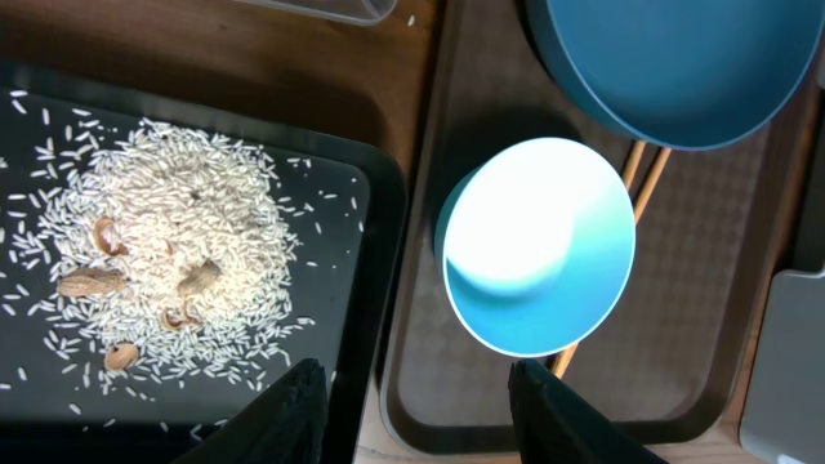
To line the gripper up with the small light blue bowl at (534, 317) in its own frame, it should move 7.3 cm to the right and 8.8 cm down.
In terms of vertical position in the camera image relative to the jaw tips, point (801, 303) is further up.
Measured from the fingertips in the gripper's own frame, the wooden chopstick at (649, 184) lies 16.3 cm to the right, 2.6 cm down and 20.6 cm forward.
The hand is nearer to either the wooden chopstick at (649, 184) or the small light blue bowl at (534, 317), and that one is the small light blue bowl.
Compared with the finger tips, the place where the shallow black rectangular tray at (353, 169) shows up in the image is higher.
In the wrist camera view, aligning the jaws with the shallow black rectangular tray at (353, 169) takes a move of 3.4 cm to the left and 0.1 cm up.
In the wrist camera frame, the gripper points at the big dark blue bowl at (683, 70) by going up.
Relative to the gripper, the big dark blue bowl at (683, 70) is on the right.
